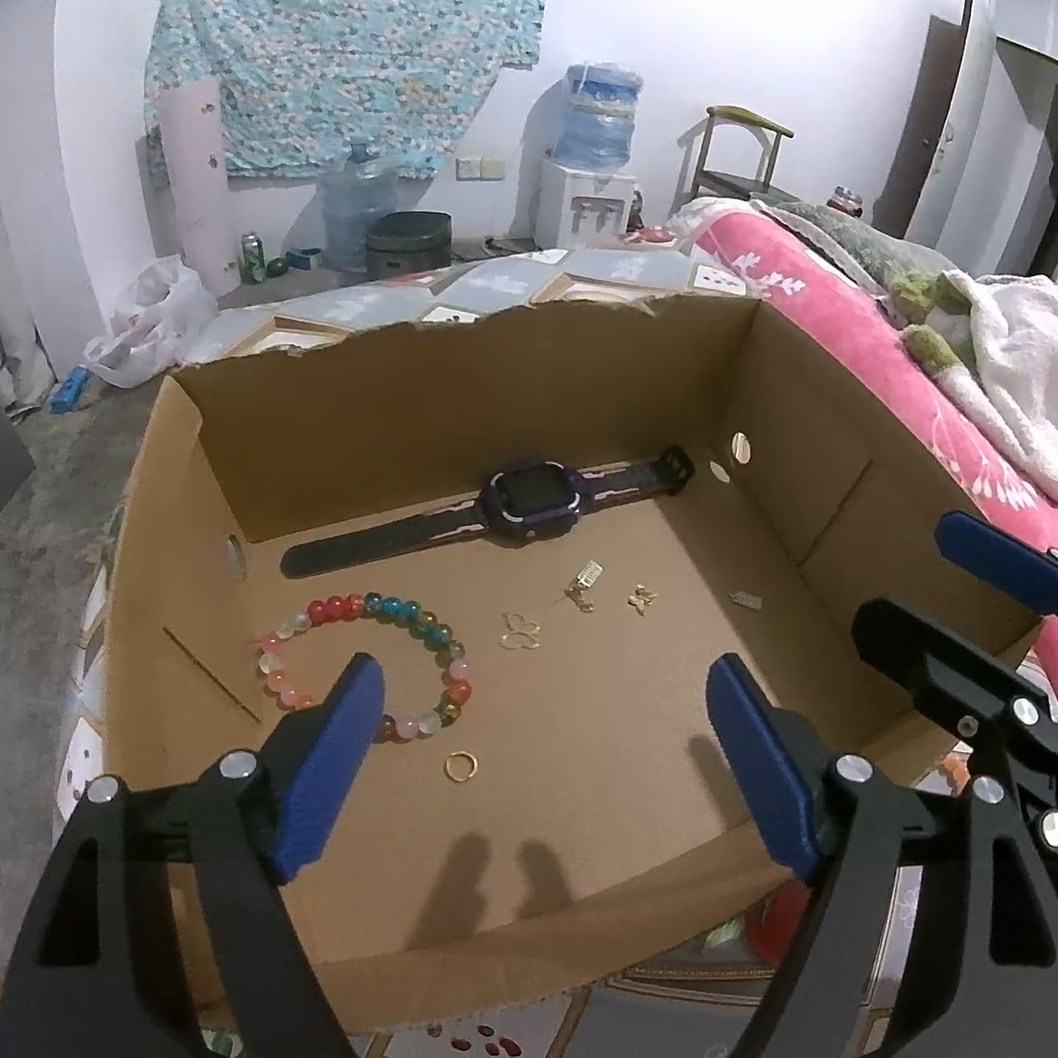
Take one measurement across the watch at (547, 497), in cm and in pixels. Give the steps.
Actual size ≈ 20.0 cm
Edges: (330, 537), (693, 471)
Apparent size = √((693 − 330)² + (537 − 471)²) = 369 px
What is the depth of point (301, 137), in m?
1.128
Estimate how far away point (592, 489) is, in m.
0.269
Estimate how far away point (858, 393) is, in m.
0.193
